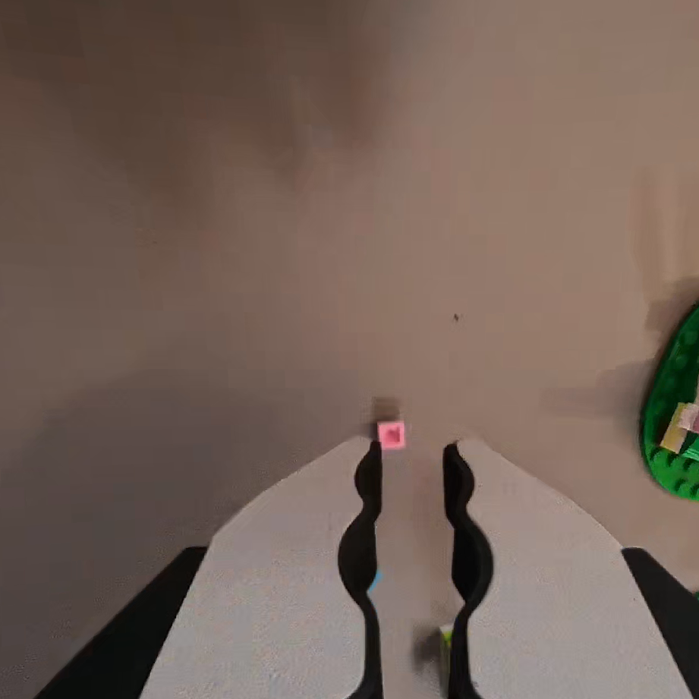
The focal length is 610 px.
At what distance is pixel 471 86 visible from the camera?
18.2 cm

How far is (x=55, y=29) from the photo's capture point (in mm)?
167

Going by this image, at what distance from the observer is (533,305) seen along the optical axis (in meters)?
0.192

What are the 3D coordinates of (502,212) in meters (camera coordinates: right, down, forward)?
(0.046, -0.036, 0.187)

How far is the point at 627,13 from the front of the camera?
0.609 feet

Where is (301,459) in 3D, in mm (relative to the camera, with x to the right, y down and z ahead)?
(-13, 36, 187)

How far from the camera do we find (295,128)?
176 mm

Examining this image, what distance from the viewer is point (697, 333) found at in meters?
0.197

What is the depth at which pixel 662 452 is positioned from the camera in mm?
199

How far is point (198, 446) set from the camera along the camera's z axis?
0.595 ft

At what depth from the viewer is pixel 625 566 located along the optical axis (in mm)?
82

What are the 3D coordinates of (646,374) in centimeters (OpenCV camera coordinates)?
(10.2, 1.0, 20.0)
